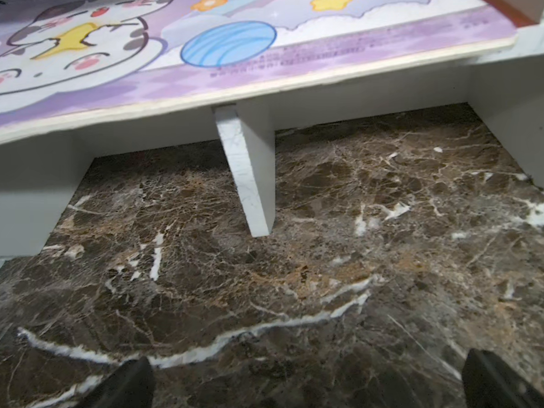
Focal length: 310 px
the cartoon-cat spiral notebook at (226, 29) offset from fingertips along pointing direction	8.8 cm
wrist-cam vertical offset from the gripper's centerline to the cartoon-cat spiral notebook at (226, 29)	Up: 8.9 cm
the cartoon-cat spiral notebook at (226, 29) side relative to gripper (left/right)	Left
